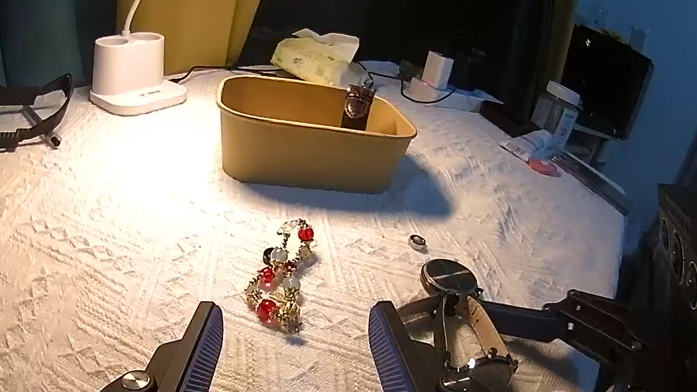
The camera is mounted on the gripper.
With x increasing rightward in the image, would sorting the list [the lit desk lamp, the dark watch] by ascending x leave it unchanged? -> yes
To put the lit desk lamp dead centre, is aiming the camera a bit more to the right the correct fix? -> no
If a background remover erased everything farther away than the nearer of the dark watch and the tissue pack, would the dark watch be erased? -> no
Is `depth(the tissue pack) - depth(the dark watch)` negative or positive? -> positive
